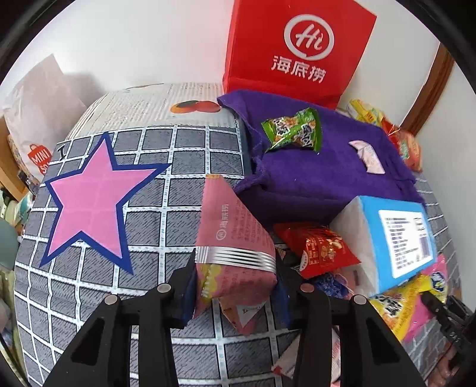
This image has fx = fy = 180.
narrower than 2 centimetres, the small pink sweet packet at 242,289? nope
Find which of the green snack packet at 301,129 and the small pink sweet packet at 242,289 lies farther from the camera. the green snack packet
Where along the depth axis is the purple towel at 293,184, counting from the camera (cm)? around 19.7 centimetres
